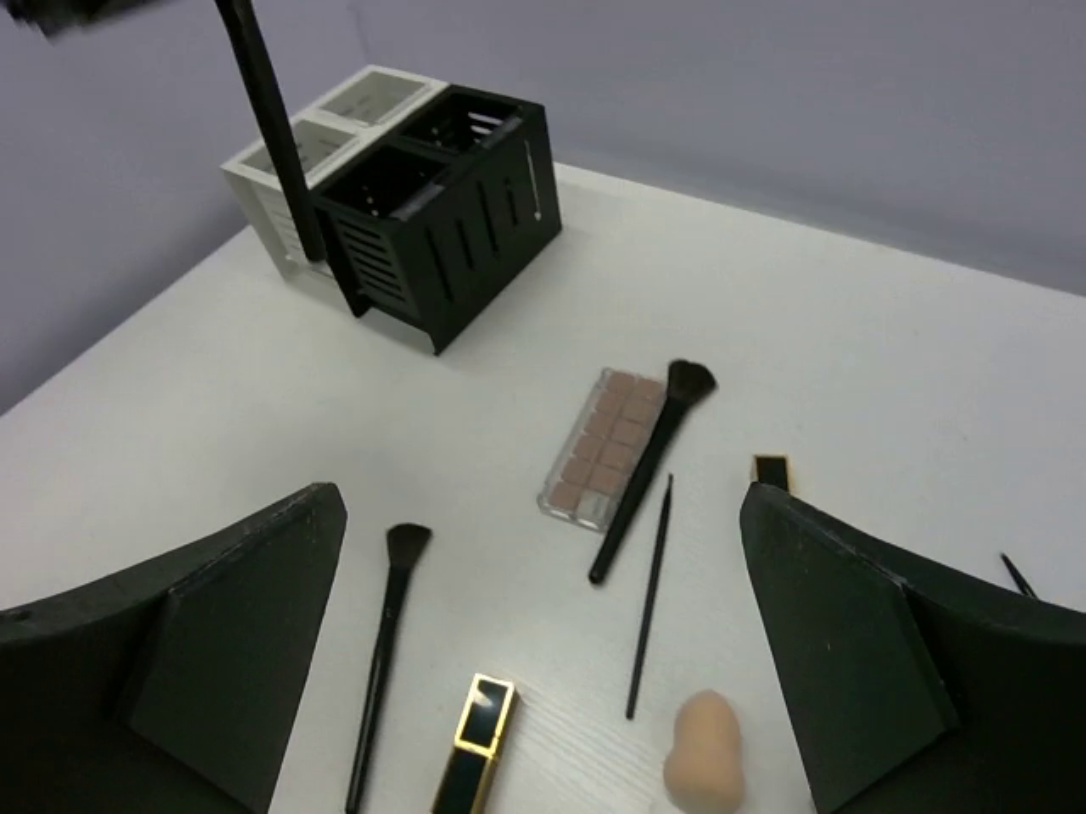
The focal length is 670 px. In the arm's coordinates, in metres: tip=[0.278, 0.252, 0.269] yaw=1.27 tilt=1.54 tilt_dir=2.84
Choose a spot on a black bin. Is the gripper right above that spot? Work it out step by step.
Black bin: pixel (445, 204)
Where the gripper would land: (614, 758)
Gap right in the image ≈ -0.093 m
Gap up in the image ≈ 0.351 m
Image right, in the arm's axes = (cos(yaw), sin(yaw)) = (cos(1.27), sin(1.27)) = (0.296, 0.955)
Image up, in the arm's axes = (-sin(yaw), cos(yaw)) = (-0.955, 0.296)
Move = gap right × image right + gap up × image up = -0.093 × (0.296, 0.955) + 0.351 × (-0.955, 0.296) = (-0.363, 0.015) m
Goal = tip + move = (0.278, 0.252) + (-0.363, 0.015) = (-0.085, 0.267) m
Distance to move = √((-0.363)² + 0.015²) = 0.363 m
Lined up (within 0.02 m)? 0.363 ≥ 0.02, so no
